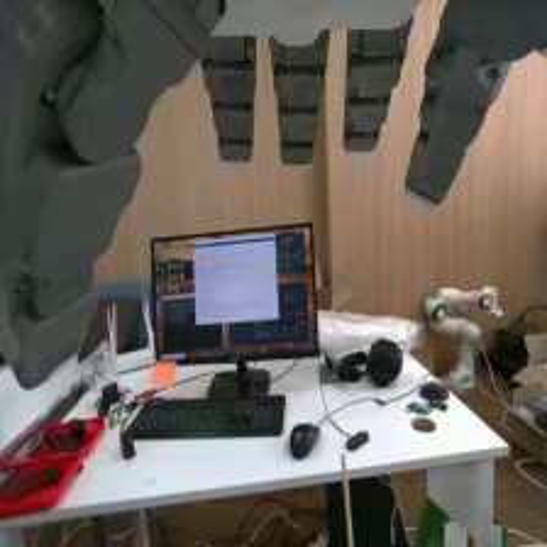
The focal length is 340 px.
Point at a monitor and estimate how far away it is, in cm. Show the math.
Location: (245, 294)
Endpoints: (155, 300), (314, 291)
Size in pixels = sqrt((314 - 155)^2 + (300 - 291)^2) = 159 px
Actual size ≈ 50.9 cm
Depth = focal length * actual size / size in pixels = 340 * 50.9 / 159 = 108.8 cm
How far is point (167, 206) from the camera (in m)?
2.528
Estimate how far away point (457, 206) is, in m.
2.576
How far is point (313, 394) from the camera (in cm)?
101.4
